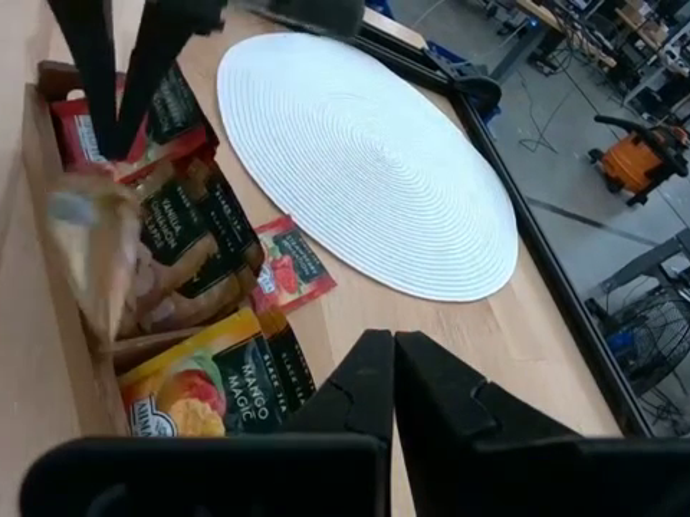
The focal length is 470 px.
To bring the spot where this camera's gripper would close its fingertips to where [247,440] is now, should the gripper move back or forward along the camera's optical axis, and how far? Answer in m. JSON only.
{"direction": "back", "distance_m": 0.074}

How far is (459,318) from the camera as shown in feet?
1.309

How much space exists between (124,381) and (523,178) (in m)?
3.114

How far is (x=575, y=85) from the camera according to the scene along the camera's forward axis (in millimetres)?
5077

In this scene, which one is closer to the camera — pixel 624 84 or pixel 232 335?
pixel 232 335

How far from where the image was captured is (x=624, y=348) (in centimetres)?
165.6

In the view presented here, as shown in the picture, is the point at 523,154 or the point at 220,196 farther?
the point at 523,154

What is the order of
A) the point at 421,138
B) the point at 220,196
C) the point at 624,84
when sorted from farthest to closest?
1. the point at 624,84
2. the point at 421,138
3. the point at 220,196

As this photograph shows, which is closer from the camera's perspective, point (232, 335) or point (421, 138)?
point (232, 335)

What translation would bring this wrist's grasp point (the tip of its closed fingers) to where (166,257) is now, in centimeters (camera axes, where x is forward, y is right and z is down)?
(9.6, -9.0, -1.9)

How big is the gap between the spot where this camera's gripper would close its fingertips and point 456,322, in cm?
29.9

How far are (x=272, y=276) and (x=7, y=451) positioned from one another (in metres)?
0.168

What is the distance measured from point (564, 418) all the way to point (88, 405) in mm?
365

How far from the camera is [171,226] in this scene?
21.2cm

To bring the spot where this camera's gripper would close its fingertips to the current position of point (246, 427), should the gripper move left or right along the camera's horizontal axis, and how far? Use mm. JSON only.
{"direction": "left", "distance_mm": 49}

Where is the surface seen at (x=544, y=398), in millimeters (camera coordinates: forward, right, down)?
(396, 171, 121)

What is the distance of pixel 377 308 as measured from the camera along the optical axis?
1.160 feet

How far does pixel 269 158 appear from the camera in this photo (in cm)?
38.6

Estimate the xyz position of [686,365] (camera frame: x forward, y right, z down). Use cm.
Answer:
(232.9, 174.0, 54.6)

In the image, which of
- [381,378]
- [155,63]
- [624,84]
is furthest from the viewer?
[624,84]

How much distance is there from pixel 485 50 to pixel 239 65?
3.950 meters

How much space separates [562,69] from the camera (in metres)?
4.938

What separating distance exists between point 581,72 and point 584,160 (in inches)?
64.63

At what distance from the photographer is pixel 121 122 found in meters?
0.195

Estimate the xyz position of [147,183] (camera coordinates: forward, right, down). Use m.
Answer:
(0.225, -0.096, -0.037)

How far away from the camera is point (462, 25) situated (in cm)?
395.7

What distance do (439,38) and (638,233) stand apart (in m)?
2.130
